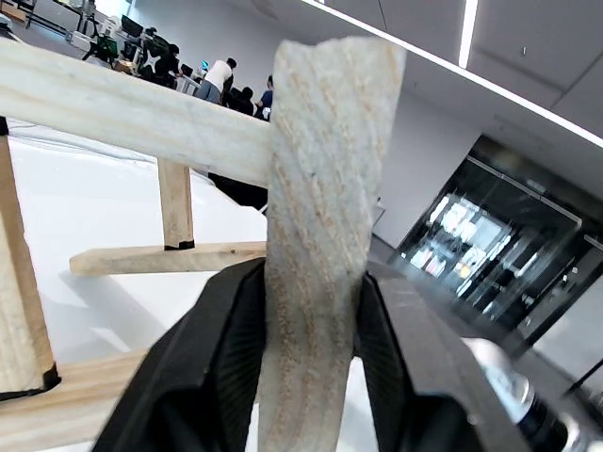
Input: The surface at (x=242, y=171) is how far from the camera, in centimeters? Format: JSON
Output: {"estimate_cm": 8.5}
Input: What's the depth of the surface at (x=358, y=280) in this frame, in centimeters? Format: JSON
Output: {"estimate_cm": 7.8}
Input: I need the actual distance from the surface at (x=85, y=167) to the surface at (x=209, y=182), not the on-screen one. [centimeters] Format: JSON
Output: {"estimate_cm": 30.3}
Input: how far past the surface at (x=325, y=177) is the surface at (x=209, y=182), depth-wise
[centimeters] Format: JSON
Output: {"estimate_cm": 68.7}
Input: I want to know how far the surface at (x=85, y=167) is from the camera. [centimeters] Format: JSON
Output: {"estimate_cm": 48.3}
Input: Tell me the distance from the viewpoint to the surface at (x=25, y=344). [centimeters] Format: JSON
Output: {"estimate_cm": 10.5}
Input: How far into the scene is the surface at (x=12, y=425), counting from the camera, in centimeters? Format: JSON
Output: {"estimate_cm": 10.4}
